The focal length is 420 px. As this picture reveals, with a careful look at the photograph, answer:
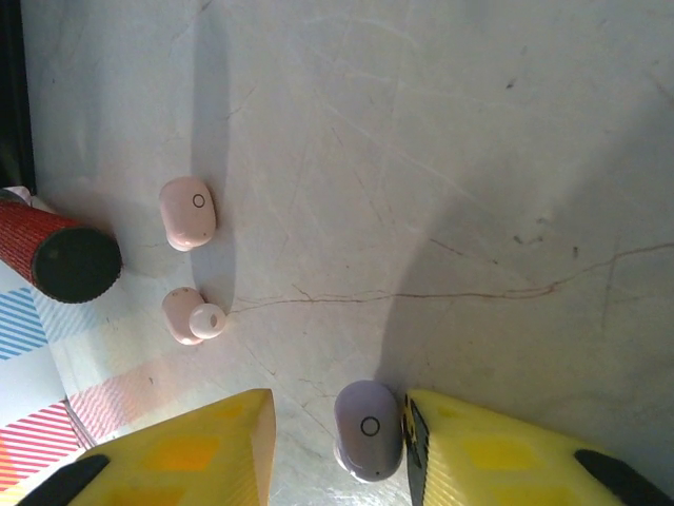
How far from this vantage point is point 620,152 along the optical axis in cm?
5.4

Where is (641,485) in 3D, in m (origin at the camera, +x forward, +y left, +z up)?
(0.055, -0.042, -0.031)

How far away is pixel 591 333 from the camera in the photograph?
0.205 ft

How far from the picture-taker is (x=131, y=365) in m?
0.261

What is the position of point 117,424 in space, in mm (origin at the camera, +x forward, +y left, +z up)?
(348, 182, -144)

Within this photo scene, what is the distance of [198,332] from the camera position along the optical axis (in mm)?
142

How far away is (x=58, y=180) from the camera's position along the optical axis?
26.0 centimetres

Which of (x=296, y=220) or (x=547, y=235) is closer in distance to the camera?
(x=547, y=235)

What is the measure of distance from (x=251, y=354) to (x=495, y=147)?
0.350 ft

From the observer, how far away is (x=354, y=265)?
0.309 ft

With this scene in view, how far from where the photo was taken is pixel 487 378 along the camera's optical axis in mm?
78

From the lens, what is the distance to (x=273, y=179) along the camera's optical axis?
106mm

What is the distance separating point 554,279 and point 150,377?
23.3 centimetres

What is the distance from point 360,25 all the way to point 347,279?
0.173ft

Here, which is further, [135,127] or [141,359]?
[141,359]

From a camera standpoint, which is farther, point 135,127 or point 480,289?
point 135,127

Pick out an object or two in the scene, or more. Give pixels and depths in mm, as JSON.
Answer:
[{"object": "loose purple earbud", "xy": [369, 426], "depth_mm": 90}, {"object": "red cylinder", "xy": [58, 253], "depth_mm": 190}]

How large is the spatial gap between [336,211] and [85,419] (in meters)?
0.515
